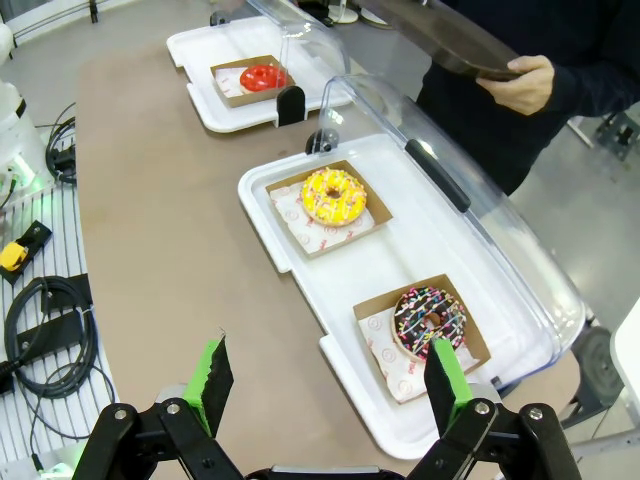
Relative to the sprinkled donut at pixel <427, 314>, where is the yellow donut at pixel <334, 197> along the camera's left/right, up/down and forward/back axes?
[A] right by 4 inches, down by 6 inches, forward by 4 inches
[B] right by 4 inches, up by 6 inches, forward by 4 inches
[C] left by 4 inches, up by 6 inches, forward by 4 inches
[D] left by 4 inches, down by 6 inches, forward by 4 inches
[C]
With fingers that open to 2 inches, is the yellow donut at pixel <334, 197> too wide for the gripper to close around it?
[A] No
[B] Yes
[B]
